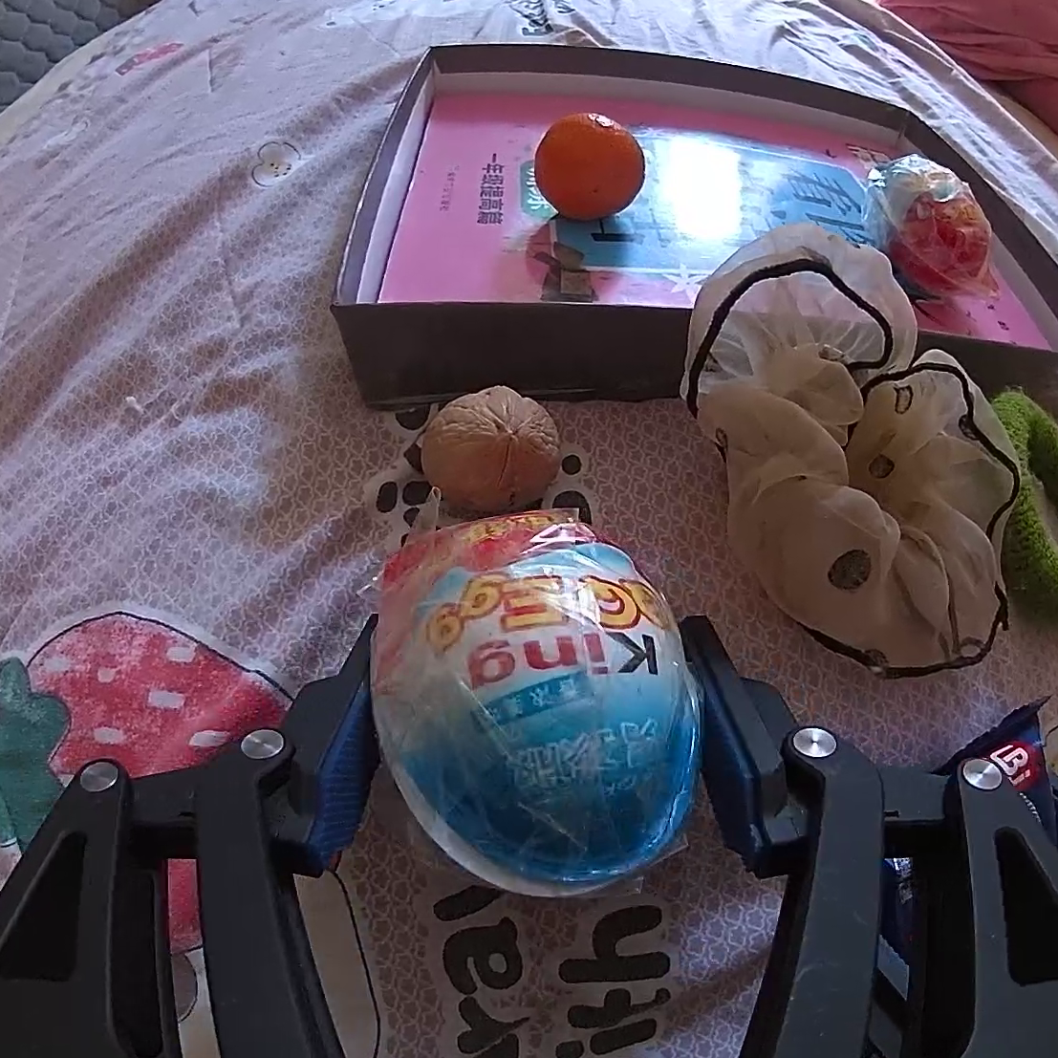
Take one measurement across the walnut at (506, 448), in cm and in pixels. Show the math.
Real span ≈ 3.2 cm
Edges: (421, 462), (560, 440)
Span in pixels = √((560 - 421)² + (462 - 440)²) = 141 px
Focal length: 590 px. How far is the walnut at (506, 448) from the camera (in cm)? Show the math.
Distance = focal length × real span / span in pixels = 590 × 3.2 / 141 = 13.4 cm
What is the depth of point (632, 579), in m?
0.088
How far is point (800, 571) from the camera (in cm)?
10.8
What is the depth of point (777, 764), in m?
0.070
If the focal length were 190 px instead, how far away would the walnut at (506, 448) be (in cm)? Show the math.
Distance = focal length × real span / span in pixels = 190 × 3.2 / 141 = 4.3 cm
